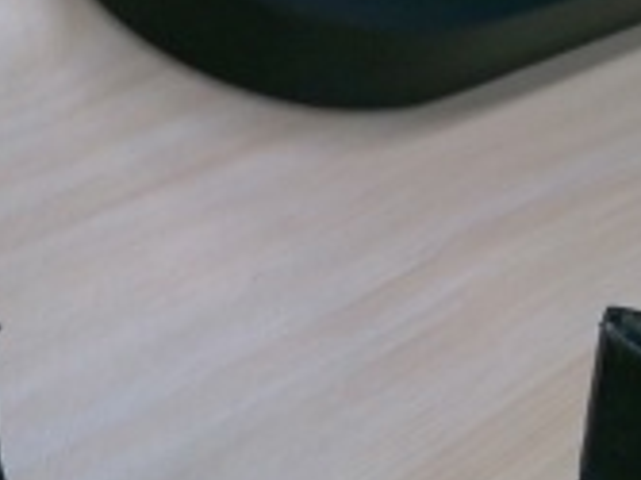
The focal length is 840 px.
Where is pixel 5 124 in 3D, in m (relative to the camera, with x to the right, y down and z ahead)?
(-0.071, -0.026, 0.184)

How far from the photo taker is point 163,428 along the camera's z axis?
0.159 meters

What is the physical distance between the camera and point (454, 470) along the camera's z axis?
17.6 centimetres

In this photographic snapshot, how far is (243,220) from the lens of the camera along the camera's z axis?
0.192m

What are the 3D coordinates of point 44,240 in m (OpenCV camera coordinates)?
(-0.059, 0.000, 0.172)

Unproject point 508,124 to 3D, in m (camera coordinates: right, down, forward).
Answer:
(0.050, -0.031, 0.240)

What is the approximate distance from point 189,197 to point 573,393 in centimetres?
9.9

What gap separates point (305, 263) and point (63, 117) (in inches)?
2.58

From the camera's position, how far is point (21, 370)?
0.507 feet

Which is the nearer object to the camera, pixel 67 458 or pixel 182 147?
pixel 67 458

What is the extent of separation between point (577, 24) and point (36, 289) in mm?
170

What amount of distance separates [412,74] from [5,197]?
0.105 m

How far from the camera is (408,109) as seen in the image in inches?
9.08

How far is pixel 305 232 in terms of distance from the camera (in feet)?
0.645

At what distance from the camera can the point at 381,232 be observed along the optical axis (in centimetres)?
20.4

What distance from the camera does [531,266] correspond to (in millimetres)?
215

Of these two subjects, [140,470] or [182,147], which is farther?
[182,147]

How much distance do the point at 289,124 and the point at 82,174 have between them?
0.182 ft

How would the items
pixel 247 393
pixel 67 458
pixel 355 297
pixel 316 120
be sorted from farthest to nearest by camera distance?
pixel 316 120, pixel 355 297, pixel 247 393, pixel 67 458

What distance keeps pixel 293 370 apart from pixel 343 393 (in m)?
0.012

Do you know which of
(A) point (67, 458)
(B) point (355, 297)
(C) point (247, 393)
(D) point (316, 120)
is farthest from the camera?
(D) point (316, 120)

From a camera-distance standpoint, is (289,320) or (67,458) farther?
(289,320)

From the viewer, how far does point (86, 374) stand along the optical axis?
15.9cm
